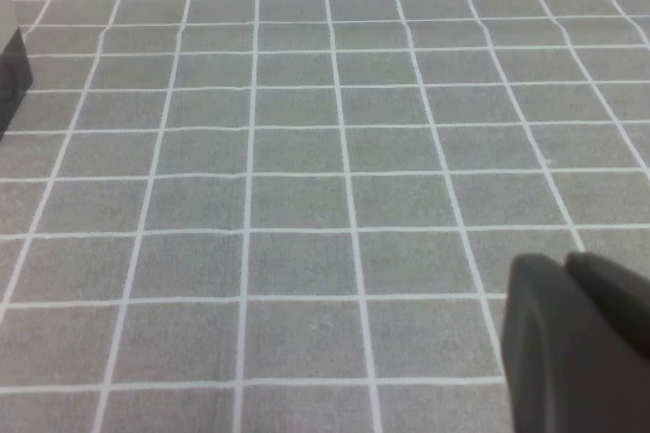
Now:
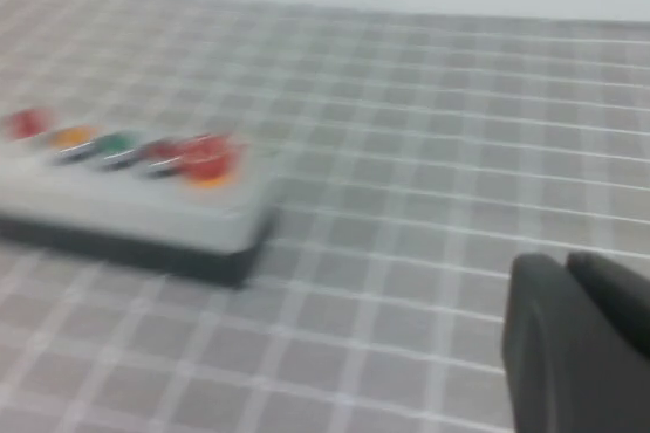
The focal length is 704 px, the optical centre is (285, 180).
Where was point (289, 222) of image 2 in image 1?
[42, 71]
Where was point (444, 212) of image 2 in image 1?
[231, 38]
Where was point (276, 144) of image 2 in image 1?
out of view
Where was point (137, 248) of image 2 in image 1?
out of view
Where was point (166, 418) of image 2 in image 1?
out of view
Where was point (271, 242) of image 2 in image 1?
[19, 95]
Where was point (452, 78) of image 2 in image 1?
out of view
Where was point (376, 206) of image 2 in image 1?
[151, 43]
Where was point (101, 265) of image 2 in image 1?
out of view
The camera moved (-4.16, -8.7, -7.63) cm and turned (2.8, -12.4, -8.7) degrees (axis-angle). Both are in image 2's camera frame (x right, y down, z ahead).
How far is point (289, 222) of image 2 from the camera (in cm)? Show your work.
Same point in image 1: (42, 71)
Lens distortion: small
Without the rotation = (42, 71) rotated by (-2.8, 12.4, 8.7) degrees = (219, 88)
Parallax in y = 88 − 222 = -134 px
Pixels from centre = 88 − 180 = -92 px
Depth = (focal length × move down − pixels from centre × move ahead) / parallax = (704 × (-8.7) − (-92) × (-7.63)) / (-134) = (-6124.8 − 701.96) / (-134) = -6826.76 / (-134) = 50.9 cm
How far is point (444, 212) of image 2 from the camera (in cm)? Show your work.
Same point in image 1: (231, 38)
Lens distortion: small
Without the rotation = (231, 38) rotated by (-2.8, 12.4, 8.7) degrees = (403, 77)
Parallax in y = 77 − 212 = -135 px
Pixels from centre = 77 − 180 = -103 px
Depth = (focal length × move down − pixels from centre × move ahead) / parallax = (704 × (-8.7) − (-103) × (-7.63)) / (-135) = (-6124.8 − 785.89) / (-135) = -6910.69 / (-135) = 51.2 cm
